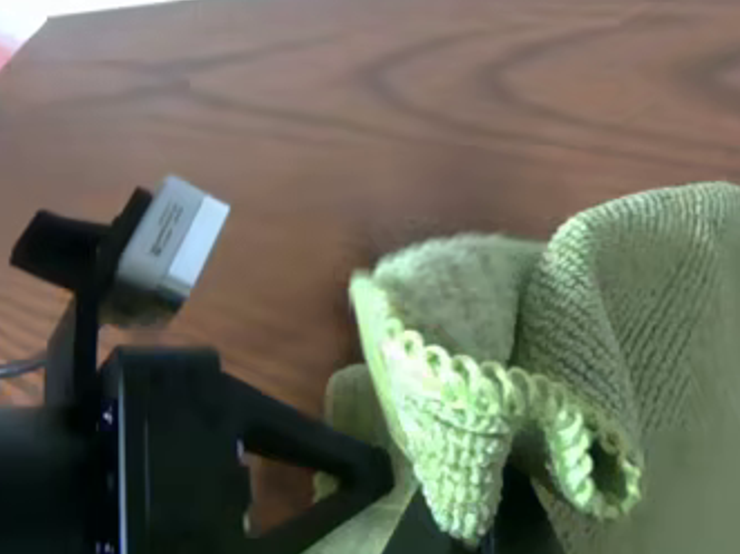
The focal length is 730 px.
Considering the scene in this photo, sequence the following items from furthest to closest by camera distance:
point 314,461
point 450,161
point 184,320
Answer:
point 184,320
point 450,161
point 314,461

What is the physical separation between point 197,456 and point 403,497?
83 millimetres

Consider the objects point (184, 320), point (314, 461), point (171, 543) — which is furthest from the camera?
point (184, 320)

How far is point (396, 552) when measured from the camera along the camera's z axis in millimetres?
75

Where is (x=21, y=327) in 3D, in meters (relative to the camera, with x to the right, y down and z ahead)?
(-0.212, 0.031, 0.481)

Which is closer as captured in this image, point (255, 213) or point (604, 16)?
point (604, 16)

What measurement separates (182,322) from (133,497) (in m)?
0.220

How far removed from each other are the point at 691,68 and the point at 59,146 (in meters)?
0.497

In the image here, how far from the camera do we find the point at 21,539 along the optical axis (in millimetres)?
185

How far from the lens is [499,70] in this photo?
1.246ft

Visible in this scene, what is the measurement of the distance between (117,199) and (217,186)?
0.308 ft

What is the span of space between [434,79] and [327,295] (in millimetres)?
144

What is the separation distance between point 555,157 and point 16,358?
1.112 feet

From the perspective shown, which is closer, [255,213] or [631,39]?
[631,39]

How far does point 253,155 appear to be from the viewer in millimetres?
457

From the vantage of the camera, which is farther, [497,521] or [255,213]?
[255,213]

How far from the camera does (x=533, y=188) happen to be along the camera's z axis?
319 mm

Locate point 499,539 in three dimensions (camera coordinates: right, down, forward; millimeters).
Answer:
(14, 28, 76)

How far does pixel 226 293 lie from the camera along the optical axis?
392 millimetres

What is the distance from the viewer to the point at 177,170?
0.492m

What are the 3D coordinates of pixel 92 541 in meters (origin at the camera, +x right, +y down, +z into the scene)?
(-0.067, 0.065, 0.191)

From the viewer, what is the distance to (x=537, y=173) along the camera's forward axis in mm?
323

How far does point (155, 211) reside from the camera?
9.70 inches
